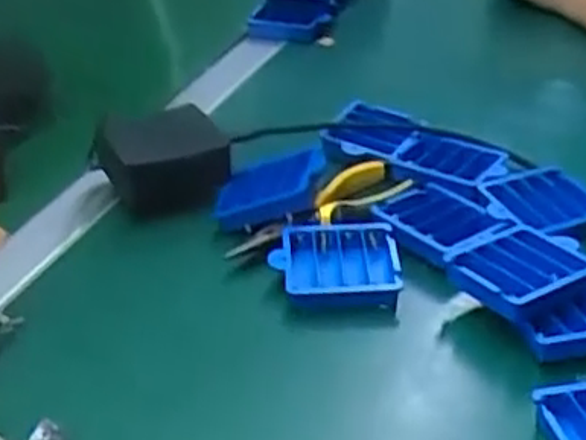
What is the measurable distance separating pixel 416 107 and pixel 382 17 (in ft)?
0.398

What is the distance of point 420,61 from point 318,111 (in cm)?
15.3

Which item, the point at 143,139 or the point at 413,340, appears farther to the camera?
the point at 143,139

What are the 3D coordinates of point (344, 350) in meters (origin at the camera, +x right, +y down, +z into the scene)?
(0.030, 0.076, 0.542)

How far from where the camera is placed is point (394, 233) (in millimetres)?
601

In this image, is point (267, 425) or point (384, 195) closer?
point (267, 425)

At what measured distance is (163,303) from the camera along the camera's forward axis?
568 mm

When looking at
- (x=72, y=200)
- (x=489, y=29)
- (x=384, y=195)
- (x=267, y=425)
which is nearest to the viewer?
(x=267, y=425)

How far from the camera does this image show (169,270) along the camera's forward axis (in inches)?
23.39

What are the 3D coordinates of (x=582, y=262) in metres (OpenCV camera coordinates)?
(0.169, 0.025, 0.540)

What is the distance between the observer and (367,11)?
3.310 ft

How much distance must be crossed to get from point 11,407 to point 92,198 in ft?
0.762

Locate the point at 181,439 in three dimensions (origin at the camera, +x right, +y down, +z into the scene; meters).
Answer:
(-0.057, 0.112, 0.479)

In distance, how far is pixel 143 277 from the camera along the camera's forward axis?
1.926 feet

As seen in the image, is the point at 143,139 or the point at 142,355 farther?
the point at 143,139

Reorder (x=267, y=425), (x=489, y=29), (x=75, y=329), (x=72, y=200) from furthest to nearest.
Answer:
(x=489, y=29) > (x=72, y=200) > (x=75, y=329) > (x=267, y=425)

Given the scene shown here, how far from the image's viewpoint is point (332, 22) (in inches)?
37.82

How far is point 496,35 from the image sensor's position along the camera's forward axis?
0.956m

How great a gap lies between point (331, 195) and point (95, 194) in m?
0.181

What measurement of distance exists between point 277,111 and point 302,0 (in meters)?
0.146

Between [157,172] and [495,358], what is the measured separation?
0.261 m

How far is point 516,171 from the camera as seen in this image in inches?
26.31

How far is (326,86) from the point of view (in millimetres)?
1012
